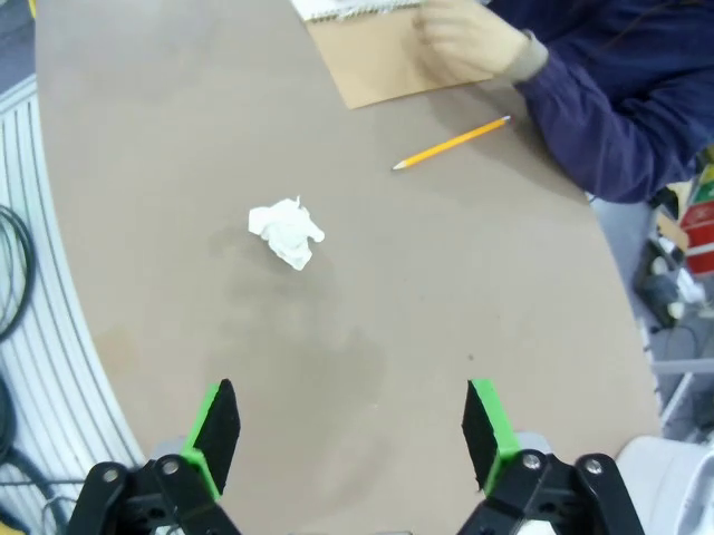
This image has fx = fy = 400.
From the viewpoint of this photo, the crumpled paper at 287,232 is 35.2 cm away.
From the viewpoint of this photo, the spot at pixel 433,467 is 38.3 cm away.
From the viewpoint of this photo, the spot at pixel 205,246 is 36.8 cm away.
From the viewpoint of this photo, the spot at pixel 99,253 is 34.5 cm away.
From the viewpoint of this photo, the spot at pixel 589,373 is 43.5 cm away.
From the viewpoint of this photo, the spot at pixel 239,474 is 34.5 cm away.
